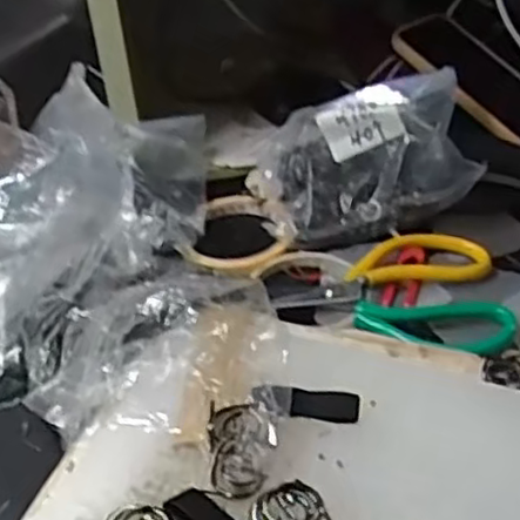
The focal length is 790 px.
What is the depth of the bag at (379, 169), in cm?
60.9
